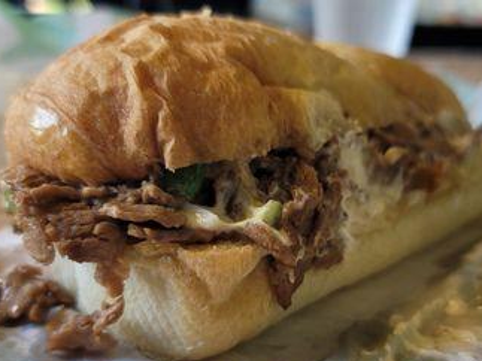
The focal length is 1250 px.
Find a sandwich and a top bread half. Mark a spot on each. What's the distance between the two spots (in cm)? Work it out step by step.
Sandwich: at (229, 176), depth ≈ 29.8 cm
Top bread half: at (206, 100), depth ≈ 29.4 cm
Offset in the image plane ≈ 1.9 cm
Depth offset = 29.8 - 29.4 = 0.4 cm
Total distance = √(offset in the image plane² + depth offset²) = √(1.9² + 0.4²) = 1.9 cm
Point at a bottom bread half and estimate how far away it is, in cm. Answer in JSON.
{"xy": [241, 287], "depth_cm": 29.7}
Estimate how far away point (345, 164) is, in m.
0.330
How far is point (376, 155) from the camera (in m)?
0.342
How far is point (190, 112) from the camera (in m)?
0.290
